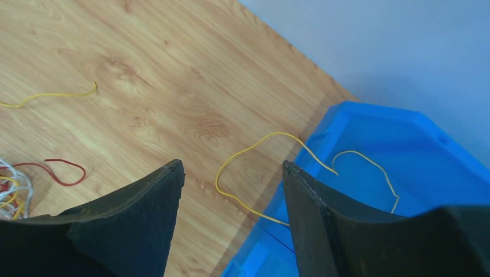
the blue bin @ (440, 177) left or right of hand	right
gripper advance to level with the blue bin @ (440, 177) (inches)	1.8
